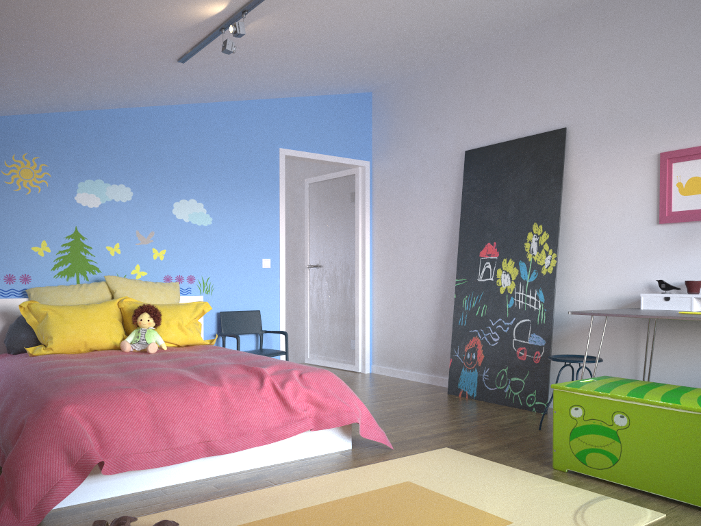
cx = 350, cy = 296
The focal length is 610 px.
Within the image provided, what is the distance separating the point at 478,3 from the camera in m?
3.64

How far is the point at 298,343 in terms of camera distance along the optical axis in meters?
7.31

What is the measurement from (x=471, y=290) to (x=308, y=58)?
84.4 inches

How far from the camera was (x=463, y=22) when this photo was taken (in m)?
4.03

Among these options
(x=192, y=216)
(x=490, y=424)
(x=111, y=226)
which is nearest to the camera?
(x=490, y=424)

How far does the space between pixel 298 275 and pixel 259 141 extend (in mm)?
2228

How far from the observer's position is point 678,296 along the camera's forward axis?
3.51 meters

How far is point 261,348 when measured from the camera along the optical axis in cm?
530

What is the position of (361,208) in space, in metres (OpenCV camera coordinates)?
(0.11, -0.88, 6.10)

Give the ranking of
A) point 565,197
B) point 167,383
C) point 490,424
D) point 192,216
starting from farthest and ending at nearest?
point 192,216
point 565,197
point 490,424
point 167,383

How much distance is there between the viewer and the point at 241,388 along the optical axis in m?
2.98

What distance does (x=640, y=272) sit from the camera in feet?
12.8

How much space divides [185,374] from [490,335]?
2515 millimetres

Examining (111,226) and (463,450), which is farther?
(111,226)

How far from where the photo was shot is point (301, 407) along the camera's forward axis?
3088 millimetres

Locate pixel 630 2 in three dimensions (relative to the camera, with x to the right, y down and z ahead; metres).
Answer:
(1.81, -1.90, 3.93)

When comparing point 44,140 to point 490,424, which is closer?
point 490,424

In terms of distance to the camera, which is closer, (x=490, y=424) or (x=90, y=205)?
(x=490, y=424)

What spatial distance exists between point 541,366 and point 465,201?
152 cm

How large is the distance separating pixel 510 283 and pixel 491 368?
665 millimetres

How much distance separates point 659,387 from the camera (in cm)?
287

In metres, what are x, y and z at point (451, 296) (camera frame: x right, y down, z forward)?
(0.87, 0.00, 5.24)

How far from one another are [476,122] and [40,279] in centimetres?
357
